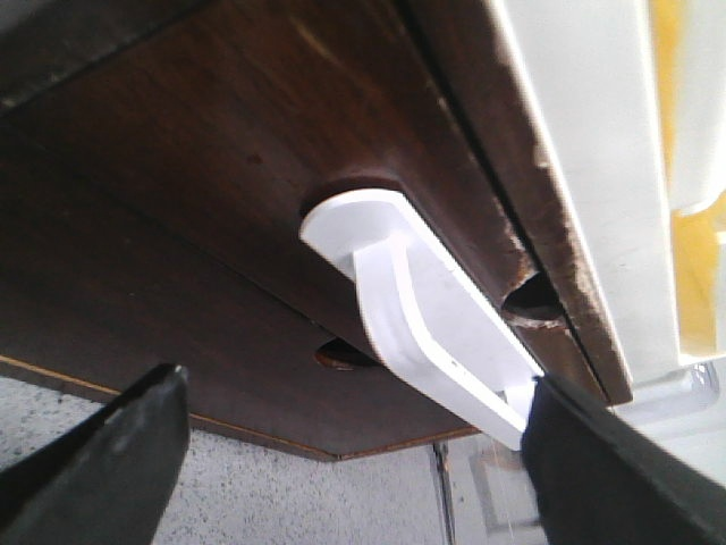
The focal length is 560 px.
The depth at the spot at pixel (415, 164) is 13.1cm.
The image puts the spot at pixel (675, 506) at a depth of 6.9cm.
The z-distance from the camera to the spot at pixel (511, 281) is 18.8cm.
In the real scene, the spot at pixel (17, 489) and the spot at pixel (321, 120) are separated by 8.1cm, point to point.
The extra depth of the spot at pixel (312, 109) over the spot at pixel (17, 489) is 4.5cm.
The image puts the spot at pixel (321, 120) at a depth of 11.7cm.
